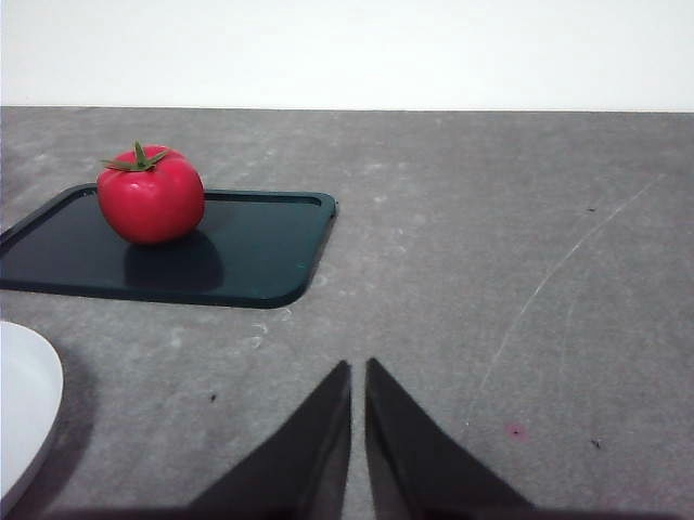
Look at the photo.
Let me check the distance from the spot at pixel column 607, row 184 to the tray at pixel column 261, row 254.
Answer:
Around 13.3 inches, point to point.
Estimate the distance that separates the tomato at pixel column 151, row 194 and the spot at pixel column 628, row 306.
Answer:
13.3 inches
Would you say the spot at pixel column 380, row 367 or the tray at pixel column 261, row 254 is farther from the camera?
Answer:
The tray at pixel column 261, row 254 lies farther out.
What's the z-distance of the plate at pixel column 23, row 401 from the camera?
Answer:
Approximately 10.3 inches.
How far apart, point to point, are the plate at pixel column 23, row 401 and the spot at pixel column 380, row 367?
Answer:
approx 9.4 inches
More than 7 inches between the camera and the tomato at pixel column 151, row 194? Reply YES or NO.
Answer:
YES
